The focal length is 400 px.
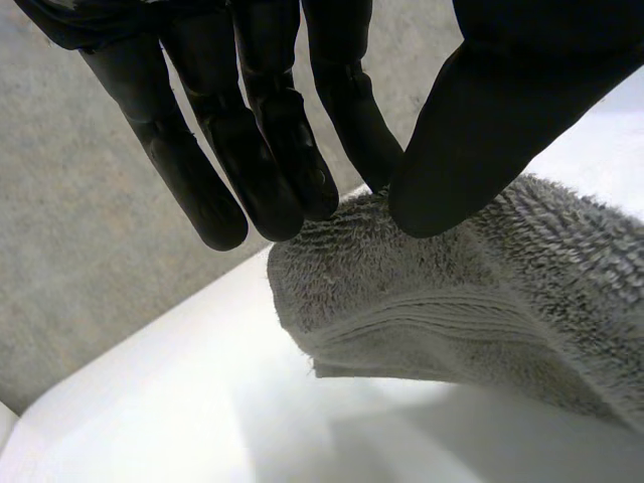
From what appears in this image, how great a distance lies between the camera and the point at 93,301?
1.834 feet

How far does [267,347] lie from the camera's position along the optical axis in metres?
0.436

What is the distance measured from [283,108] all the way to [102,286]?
20.80 inches

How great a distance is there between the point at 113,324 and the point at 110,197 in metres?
0.186

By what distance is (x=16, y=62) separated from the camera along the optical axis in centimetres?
46.7

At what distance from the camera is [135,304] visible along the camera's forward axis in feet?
1.907

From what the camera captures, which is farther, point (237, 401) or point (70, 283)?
point (70, 283)

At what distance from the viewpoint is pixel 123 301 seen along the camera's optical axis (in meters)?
0.574

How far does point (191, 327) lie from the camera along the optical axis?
1.735 ft

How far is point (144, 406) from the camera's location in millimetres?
434

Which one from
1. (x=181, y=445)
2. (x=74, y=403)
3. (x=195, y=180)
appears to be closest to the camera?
(x=195, y=180)

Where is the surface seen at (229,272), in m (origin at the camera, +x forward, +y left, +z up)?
(0.615, 0.145, -0.043)

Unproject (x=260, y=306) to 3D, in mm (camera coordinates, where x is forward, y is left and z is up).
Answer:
(506, 80, -79)

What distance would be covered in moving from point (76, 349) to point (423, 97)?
687 millimetres

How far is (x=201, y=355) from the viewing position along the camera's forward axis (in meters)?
0.470

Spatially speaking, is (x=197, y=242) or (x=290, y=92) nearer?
(x=290, y=92)

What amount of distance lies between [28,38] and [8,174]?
16.5 centimetres

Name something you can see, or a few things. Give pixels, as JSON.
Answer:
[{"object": "towel", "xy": [454, 291]}]
